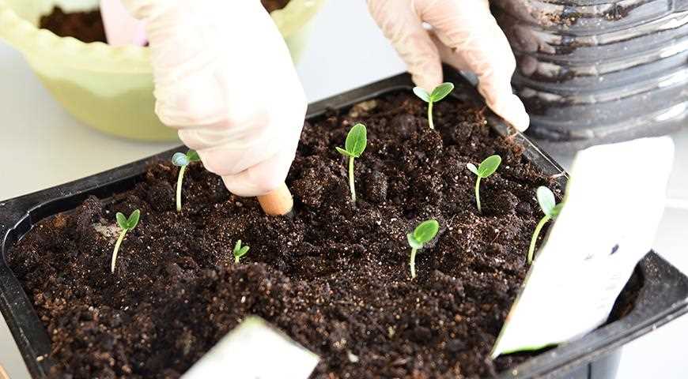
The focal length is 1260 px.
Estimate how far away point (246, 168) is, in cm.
76.4
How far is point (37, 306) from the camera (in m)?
0.78
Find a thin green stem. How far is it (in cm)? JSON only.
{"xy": [535, 238], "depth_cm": 79.0}
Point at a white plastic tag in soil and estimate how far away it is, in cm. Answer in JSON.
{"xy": [591, 243], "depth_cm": 70.5}
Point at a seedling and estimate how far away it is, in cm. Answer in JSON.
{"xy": [354, 151], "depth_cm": 84.8}
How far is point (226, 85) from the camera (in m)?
0.71
